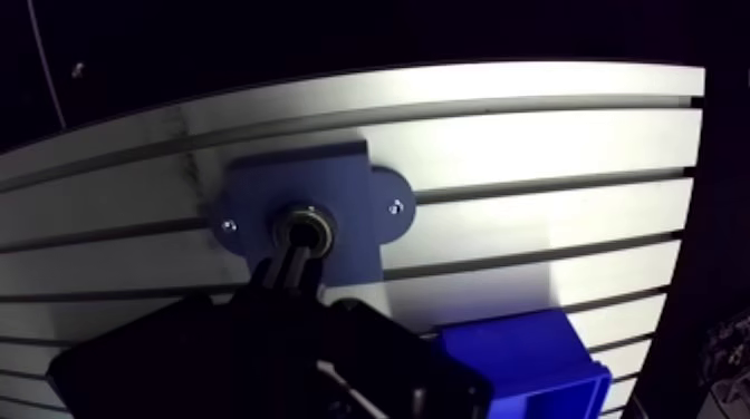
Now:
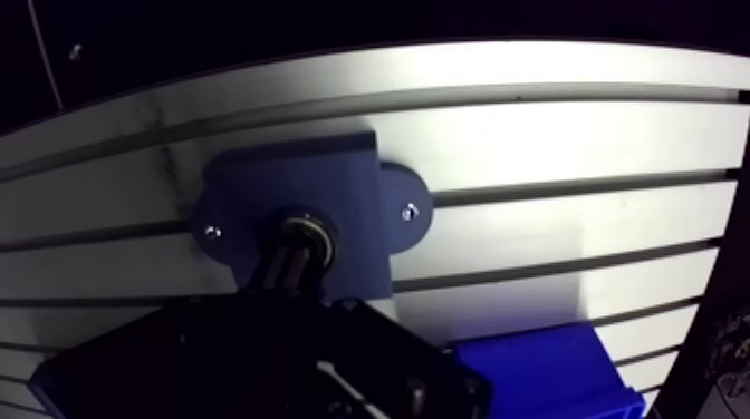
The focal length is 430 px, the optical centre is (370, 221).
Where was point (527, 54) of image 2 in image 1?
[493, 73]
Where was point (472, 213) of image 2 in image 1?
[450, 209]
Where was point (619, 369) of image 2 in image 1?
[594, 355]
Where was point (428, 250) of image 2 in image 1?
[413, 241]
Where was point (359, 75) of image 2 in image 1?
[354, 94]
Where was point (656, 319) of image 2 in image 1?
[626, 307]
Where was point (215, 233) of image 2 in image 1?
[232, 227]
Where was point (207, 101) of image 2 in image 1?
[226, 115]
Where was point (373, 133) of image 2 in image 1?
[364, 141]
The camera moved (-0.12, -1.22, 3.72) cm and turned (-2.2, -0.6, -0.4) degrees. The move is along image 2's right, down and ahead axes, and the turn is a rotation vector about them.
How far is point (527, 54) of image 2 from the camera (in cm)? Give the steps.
In image 1: (493, 73)
Lens distortion: too large to triangulate
Depth ≈ 16.9 cm
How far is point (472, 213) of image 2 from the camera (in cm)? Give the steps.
In image 1: (450, 209)
Lens distortion: small
Corrected for the turn = (450, 209) rotated by (2.2, 0.6, 0.4) degrees = (455, 193)
Disparity in y = 193 - 213 = -20 px
Pixels from centre = 193 - 221 = -28 px
Depth = (focal length * move down - pixels from centre * move ahead) / disparity = (430 * (-1.22) - (-28) * 3.72) / (-20) = (-524.6 - (-104.16)) / (-20) = -420.44 / (-20) = 21.0 cm
